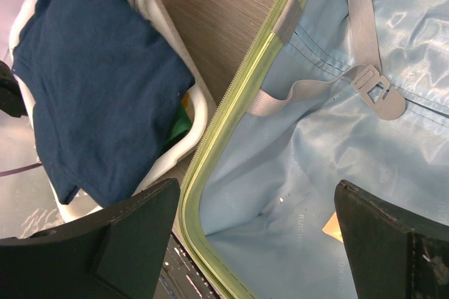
Query: To centre the navy cloth @ (104, 73), which direction would be productive to pan, left or right?
Result: left
Query: To drag the luggage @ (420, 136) away from the centre of the photo, which way should it be pulled, right or left?
Result: right
Query: To drag the luggage toward the centre of the photo, which way should it be pulled, right or left?
Result: left
